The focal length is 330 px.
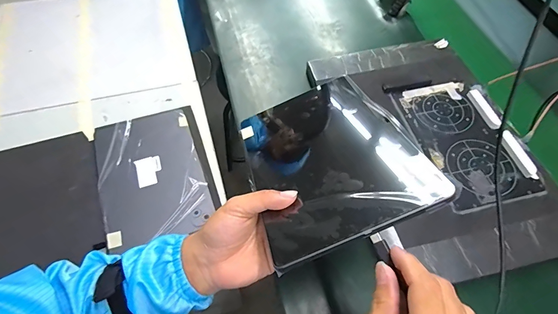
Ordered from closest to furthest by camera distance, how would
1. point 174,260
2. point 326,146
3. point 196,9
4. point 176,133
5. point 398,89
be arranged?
point 174,260, point 326,146, point 398,89, point 176,133, point 196,9

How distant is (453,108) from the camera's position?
51.0 cm

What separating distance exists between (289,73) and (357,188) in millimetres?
320

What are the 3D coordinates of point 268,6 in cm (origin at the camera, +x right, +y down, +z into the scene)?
(-2.3, -31.6, 70.3)

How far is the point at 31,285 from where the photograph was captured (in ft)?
1.075

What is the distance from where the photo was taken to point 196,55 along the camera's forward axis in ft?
4.374

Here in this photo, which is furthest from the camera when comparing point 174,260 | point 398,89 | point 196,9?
point 196,9

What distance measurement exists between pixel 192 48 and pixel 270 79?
838 millimetres

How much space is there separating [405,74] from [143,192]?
0.471 metres

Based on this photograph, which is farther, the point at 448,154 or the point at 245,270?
the point at 448,154

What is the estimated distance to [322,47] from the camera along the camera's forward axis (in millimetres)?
623

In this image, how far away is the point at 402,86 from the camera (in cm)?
53.0

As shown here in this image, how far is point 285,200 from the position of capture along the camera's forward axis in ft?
1.067

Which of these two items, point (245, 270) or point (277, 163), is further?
point (277, 163)

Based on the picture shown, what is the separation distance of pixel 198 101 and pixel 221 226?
0.447 metres

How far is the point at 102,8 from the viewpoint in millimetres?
855

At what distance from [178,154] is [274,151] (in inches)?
9.90

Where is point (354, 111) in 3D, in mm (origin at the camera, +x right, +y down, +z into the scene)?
(90, -55, 399)

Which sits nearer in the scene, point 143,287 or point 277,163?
point 143,287

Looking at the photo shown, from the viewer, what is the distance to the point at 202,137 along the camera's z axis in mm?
638

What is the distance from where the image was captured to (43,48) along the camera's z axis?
762 mm

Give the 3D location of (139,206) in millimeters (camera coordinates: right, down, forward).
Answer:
(-225, 79, 539)

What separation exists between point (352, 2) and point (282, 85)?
27.6 cm
